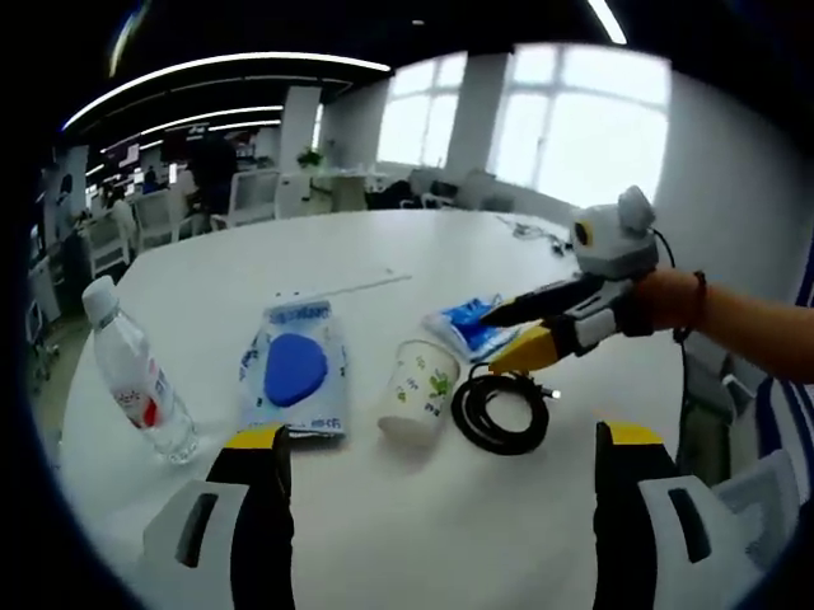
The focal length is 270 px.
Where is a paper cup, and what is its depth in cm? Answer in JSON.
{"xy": [416, 386], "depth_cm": 22.1}
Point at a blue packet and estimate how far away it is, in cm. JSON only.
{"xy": [469, 324], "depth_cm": 37.7}
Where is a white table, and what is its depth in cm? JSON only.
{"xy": [382, 508], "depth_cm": 17.2}
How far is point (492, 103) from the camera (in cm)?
224.0
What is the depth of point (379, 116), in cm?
363.8
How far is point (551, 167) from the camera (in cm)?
213.7
